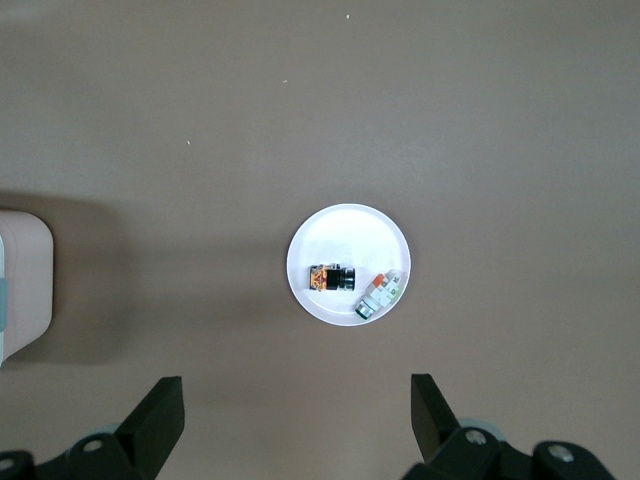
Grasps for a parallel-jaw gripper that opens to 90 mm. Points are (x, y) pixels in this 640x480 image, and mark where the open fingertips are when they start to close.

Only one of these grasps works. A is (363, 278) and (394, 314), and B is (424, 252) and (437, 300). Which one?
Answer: A

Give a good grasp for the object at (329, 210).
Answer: [[367, 274], [385, 321]]

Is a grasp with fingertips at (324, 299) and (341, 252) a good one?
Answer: Yes

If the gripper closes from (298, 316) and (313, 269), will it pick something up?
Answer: No

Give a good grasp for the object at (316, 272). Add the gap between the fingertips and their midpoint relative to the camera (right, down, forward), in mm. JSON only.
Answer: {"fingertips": [[330, 259], [332, 293]], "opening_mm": 53, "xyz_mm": [14, 52, 587]}

